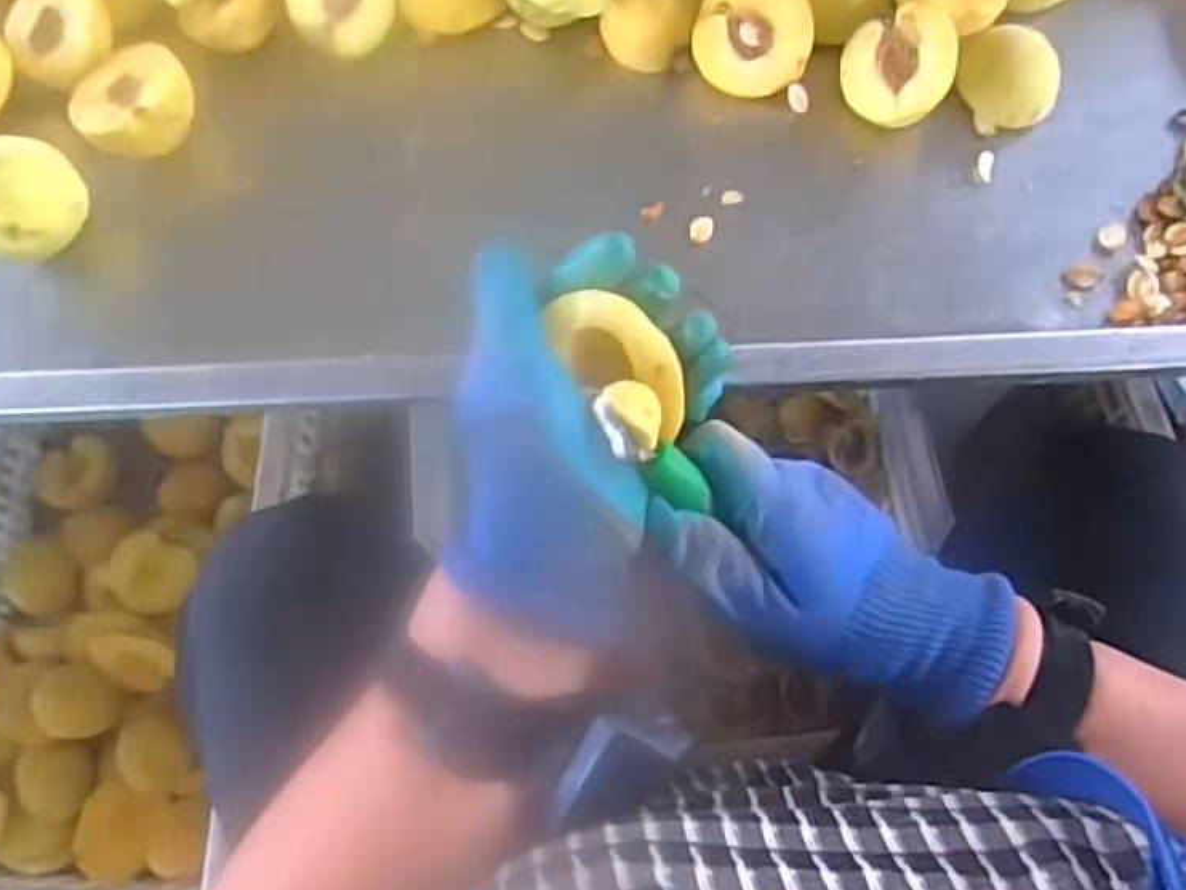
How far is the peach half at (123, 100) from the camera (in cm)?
54.0
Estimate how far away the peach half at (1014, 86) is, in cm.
53.8
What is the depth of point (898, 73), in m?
0.518
